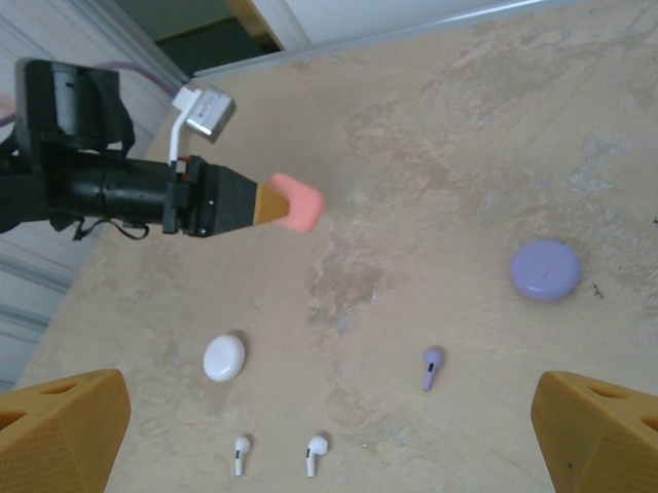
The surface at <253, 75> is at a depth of 705 mm.
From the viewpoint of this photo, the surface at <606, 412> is 71 mm away.
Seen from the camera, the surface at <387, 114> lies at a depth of 498 mm.
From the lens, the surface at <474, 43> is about 480 mm away.
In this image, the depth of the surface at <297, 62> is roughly 655 mm.
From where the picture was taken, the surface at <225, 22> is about 2960 mm away.
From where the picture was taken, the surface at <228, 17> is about 2912 mm away.
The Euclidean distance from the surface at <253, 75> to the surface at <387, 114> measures 323 mm.
